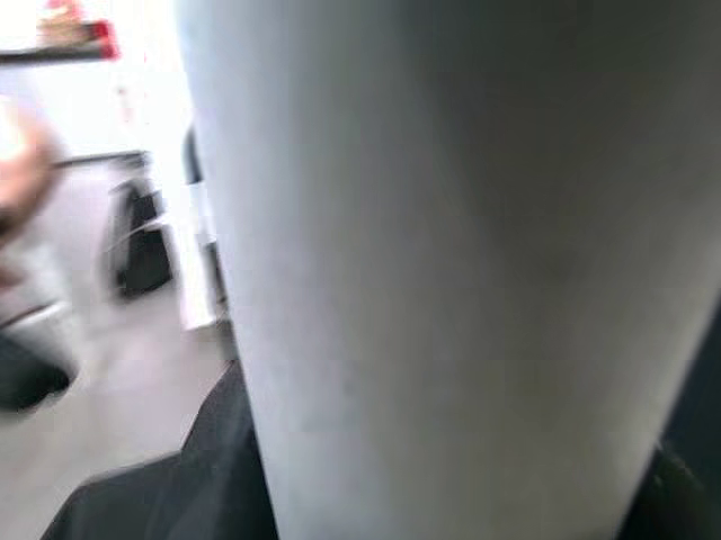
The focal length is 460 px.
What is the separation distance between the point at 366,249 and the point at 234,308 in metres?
0.019

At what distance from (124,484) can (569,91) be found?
2.70 inches

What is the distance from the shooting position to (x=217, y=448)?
0.205ft

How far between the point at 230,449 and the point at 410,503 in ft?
0.084

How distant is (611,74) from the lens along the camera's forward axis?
32 millimetres

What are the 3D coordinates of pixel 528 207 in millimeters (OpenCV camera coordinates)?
(13, -4, 36)

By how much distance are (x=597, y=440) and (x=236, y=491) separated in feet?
0.152

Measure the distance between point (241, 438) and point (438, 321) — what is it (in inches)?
1.48

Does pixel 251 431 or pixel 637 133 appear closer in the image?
pixel 637 133

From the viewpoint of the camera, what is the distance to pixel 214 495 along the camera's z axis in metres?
0.058

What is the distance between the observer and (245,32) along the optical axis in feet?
0.112

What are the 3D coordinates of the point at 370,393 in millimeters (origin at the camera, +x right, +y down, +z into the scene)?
(1, 14, 48)

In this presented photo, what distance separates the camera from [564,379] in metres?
0.047

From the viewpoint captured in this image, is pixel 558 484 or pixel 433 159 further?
pixel 558 484

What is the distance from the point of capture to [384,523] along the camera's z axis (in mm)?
63

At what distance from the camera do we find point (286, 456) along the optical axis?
62mm

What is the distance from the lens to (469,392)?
1.87 inches

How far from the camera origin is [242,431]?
6.5cm

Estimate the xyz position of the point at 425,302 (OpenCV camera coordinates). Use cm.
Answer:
(0.6, 0.4, 4.3)

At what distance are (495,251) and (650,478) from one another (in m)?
0.045
